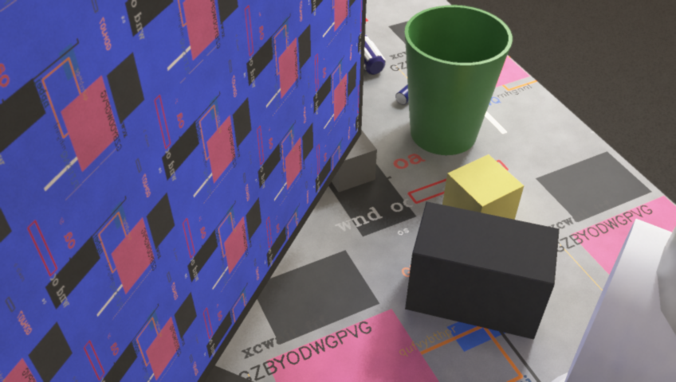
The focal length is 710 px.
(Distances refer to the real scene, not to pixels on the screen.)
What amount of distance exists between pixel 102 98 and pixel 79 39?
0.084ft

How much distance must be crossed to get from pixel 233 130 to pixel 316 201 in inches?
6.56

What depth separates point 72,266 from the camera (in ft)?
0.844

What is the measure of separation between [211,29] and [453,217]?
0.273 m

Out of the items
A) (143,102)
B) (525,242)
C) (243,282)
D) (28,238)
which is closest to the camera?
(28,238)

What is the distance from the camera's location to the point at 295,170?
1.462 feet

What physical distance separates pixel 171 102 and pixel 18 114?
0.271 feet

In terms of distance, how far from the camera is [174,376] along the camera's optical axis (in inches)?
14.54

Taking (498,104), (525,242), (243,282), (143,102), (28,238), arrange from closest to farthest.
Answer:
(28,238), (143,102), (243,282), (525,242), (498,104)

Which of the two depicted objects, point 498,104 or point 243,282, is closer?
point 243,282

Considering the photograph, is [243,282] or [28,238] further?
[243,282]

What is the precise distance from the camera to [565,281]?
563mm

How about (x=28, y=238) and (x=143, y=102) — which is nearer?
(x=28, y=238)

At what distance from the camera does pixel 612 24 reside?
2.472m

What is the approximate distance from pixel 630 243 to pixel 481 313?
20.4 cm

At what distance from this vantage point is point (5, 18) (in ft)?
0.639

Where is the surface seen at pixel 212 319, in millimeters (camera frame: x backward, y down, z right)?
(-393, 72, -70)

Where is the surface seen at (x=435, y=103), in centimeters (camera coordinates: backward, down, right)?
(-61.6, -7.6, 8.5)

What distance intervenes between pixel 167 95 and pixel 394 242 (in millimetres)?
339

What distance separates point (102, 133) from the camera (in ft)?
0.822

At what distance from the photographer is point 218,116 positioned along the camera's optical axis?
12.93 inches

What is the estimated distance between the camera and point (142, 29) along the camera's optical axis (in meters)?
0.254

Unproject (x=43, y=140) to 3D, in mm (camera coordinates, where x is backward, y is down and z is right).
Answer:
(-223, -16, -93)
